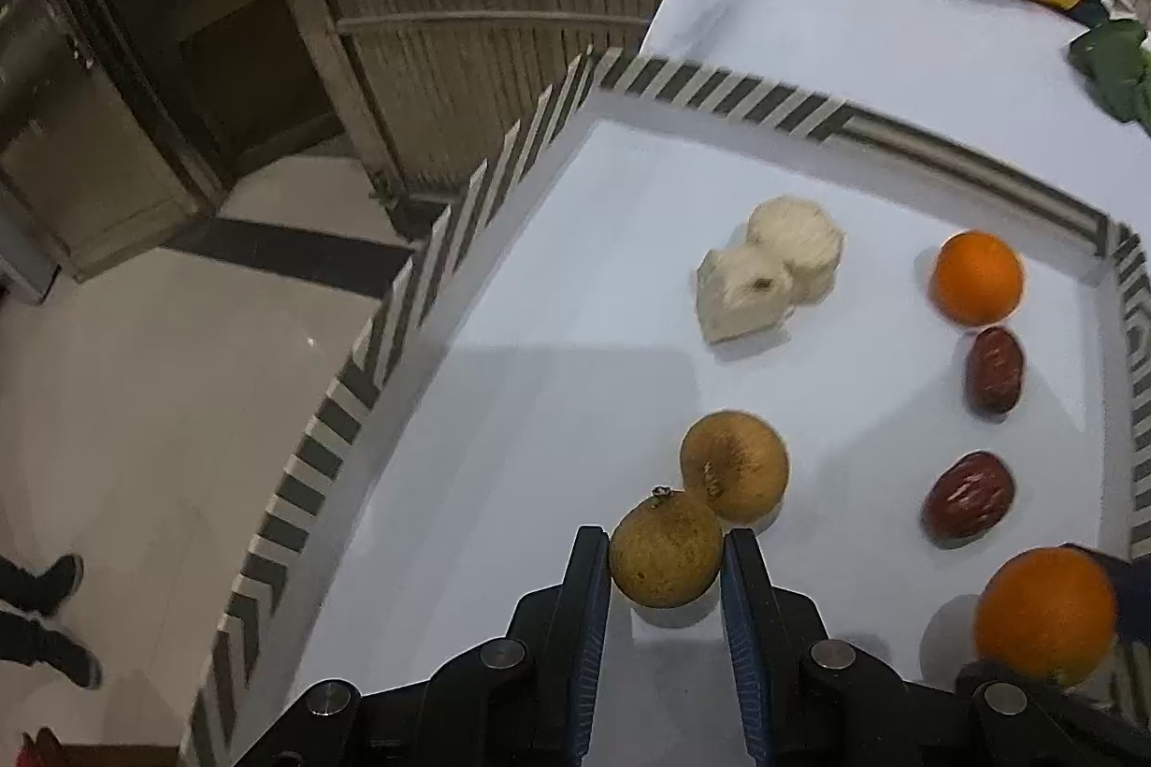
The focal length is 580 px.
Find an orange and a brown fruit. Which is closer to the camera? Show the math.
Orange: at (1045, 616), depth ~ 8.6 cm
Brown fruit: at (734, 460), depth ~ 13.1 cm
Depths: 8.6 < 13.1
Answer: orange
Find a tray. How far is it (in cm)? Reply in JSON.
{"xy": [537, 354], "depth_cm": 17.1}
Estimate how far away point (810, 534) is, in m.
0.149
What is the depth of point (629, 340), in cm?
17.3
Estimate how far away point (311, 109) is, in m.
1.283
